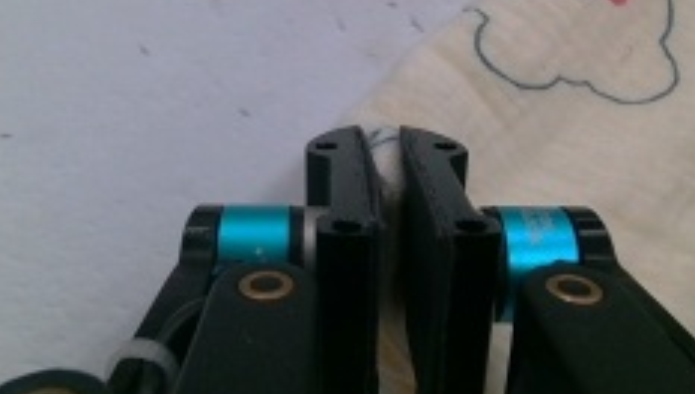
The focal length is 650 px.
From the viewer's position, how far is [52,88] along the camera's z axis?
5.89 inches

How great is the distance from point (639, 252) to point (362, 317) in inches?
2.76

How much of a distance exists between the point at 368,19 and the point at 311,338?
0.126m

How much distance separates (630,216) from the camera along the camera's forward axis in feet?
0.433

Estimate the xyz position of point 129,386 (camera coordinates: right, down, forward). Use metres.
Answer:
(-0.021, 0.018, 0.063)

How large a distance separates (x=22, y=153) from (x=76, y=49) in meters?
0.031

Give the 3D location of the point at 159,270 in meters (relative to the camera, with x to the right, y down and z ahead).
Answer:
(-0.039, 0.015, 0.133)

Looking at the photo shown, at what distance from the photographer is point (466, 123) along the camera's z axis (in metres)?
0.135

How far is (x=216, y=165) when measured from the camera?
0.146 m

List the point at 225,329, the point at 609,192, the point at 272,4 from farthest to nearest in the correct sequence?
the point at 272,4
the point at 609,192
the point at 225,329

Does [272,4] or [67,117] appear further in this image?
[272,4]

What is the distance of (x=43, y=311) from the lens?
125mm

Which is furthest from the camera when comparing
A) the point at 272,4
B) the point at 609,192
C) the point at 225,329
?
the point at 272,4

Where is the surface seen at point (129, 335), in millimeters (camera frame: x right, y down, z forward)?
(-42, 27, 126)

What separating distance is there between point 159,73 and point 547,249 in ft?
0.355

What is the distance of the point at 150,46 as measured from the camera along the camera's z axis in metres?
0.159

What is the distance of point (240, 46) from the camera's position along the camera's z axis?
0.163 meters

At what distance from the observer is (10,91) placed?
148 millimetres

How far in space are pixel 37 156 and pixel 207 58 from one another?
47mm

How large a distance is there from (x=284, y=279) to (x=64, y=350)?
7.1 cm

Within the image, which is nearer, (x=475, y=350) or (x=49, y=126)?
(x=475, y=350)

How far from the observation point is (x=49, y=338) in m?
0.123

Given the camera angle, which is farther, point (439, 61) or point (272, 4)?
point (272, 4)
